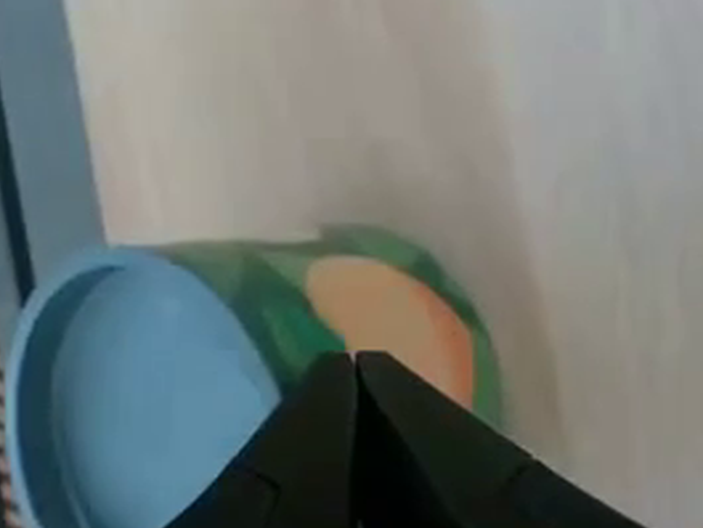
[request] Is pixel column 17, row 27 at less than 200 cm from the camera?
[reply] yes
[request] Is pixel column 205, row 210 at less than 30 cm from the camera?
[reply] yes
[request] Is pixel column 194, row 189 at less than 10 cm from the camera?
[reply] no
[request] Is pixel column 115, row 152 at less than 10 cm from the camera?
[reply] no
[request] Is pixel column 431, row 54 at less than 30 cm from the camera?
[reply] yes
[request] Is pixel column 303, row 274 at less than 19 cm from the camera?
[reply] yes
